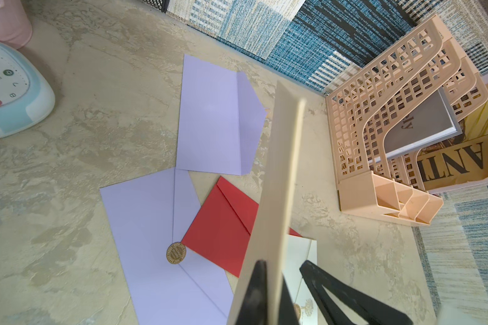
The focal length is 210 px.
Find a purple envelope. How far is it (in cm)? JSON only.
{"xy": [222, 111], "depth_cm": 39.6}
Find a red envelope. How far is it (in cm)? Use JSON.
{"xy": [218, 233], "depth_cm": 31.3}
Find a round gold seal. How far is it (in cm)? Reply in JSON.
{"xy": [177, 250], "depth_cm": 27.7}
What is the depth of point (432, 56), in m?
0.386
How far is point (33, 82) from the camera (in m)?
0.233
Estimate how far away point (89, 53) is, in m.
0.306
